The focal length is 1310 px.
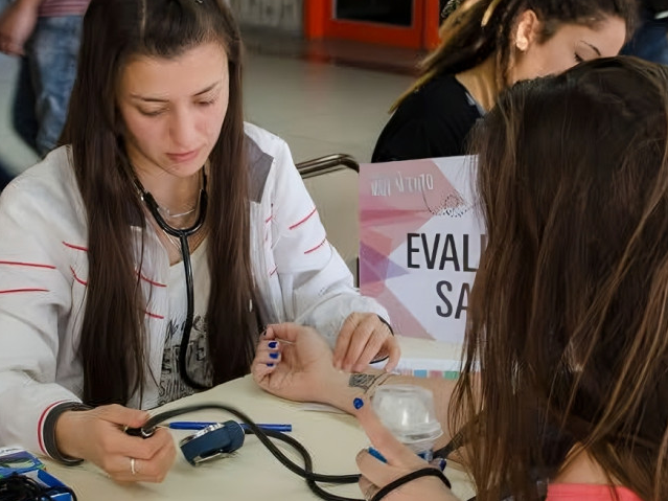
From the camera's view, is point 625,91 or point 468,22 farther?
point 468,22

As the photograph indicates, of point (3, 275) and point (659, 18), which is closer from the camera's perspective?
point (3, 275)

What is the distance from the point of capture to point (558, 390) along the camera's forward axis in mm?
1081

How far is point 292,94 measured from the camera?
24.9ft

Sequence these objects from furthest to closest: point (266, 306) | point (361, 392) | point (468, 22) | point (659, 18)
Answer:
point (659, 18) → point (468, 22) → point (266, 306) → point (361, 392)

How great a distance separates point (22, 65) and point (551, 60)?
7.86 feet

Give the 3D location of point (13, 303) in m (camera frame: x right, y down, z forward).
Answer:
(-0.43, 0.07, 1.75)

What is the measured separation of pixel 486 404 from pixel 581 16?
151 cm

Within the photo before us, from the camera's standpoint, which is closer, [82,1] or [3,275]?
[3,275]

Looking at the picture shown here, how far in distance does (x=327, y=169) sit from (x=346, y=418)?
1.43m

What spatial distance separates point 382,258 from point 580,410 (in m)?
0.85

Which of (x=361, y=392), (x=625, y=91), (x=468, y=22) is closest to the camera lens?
(x=625, y=91)

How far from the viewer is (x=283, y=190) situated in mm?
2104

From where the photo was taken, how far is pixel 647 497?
100cm

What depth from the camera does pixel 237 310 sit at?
1968 mm

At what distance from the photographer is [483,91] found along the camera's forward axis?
261cm

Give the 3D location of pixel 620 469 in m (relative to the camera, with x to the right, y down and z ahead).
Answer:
(0.22, 0.17, 1.01)

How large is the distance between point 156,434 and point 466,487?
354 millimetres

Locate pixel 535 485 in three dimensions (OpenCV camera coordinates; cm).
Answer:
(18, 21, 114)

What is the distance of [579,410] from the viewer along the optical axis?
1.08 metres

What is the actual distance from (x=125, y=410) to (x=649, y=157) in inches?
28.5

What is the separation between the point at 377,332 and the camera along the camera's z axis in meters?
1.83

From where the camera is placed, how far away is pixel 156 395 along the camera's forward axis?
1.93m
